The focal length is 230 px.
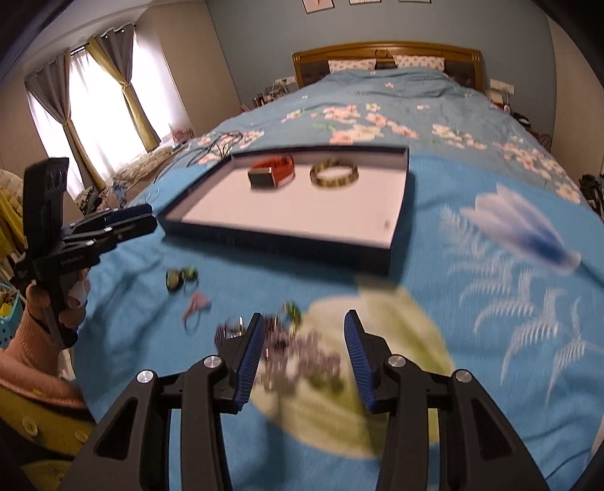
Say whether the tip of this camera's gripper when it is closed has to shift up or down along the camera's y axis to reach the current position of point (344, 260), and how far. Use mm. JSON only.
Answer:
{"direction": "up", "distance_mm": 38}

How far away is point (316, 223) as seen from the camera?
0.23 m

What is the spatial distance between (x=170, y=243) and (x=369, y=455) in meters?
0.30

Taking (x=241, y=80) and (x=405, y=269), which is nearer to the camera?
(x=405, y=269)

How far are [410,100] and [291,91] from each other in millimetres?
1707

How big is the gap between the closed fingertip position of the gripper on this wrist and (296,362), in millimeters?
30

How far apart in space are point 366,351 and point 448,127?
0.88 m

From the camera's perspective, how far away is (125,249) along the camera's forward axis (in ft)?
0.97

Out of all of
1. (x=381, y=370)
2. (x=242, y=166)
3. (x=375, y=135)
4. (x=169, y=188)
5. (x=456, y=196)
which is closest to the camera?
(x=381, y=370)

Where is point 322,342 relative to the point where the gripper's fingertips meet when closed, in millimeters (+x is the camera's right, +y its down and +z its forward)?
(11, 16, 15)

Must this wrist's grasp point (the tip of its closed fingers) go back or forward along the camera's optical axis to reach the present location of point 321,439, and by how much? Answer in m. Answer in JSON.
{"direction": "back", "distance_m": 0.028}

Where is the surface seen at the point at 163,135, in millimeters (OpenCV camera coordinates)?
(-1627, -1471, 2048)

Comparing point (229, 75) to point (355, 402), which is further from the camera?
point (229, 75)

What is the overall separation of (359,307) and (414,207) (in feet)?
0.41

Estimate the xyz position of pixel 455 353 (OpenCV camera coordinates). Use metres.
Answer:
(0.094, 0.057, 0.113)

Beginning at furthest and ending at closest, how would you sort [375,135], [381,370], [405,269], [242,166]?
[375,135], [242,166], [405,269], [381,370]

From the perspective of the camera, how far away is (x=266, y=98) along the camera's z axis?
205.4 cm

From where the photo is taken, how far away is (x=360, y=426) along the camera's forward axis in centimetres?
10.2

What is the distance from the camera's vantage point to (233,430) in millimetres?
112

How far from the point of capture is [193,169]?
45.7 centimetres

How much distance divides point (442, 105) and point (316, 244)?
1.17 meters

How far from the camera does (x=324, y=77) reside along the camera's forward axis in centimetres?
153.8

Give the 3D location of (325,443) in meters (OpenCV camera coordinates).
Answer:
(0.012, 0.101, 0.099)

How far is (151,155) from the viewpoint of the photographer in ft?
5.79

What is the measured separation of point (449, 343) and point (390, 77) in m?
1.92

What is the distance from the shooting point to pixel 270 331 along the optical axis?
156 mm
